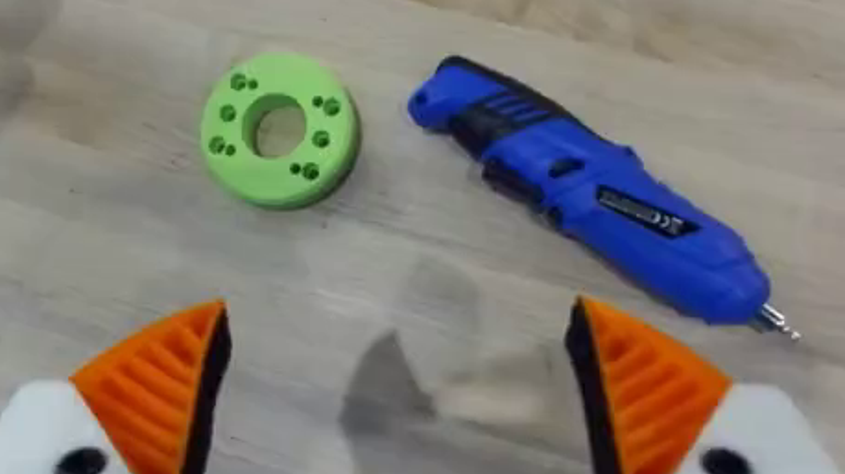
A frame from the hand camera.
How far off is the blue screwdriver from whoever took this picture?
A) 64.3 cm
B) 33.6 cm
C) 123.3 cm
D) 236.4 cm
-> B
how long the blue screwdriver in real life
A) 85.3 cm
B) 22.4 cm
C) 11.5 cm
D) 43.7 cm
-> B
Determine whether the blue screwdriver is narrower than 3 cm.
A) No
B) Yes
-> A
